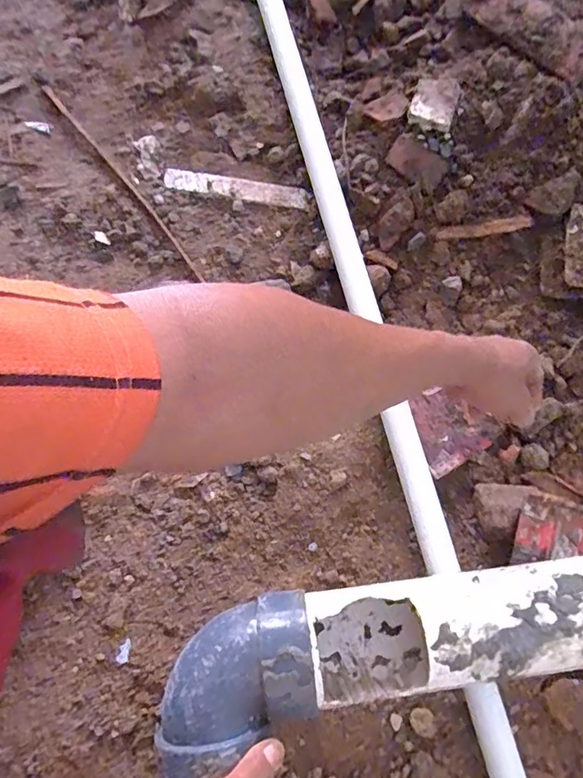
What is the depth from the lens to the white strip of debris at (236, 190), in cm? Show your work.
Opposite edges: (163, 179), (309, 200)
True size parallel to the image plane ~ 18.7 cm
Size in pixels = sqrt((309 - 163)**2 + (200 - 179)**2) = 148 px
Focal length ~ 520 px
Depth = focal length * true size / size in pixels = 520 * 18.7 / 148 = 65.7 cm
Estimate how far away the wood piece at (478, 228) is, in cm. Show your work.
Opposite edges: (435, 237), (532, 221)
True size parallel to the image plane ~ 11.5 cm
Size in pixels = sqrt((532 - 435)**2 + (237 - 221)**2) = 98 px
Depth = focal length * true size / size in pixels = 520 * 11.5 / 98 = 61.0 cm
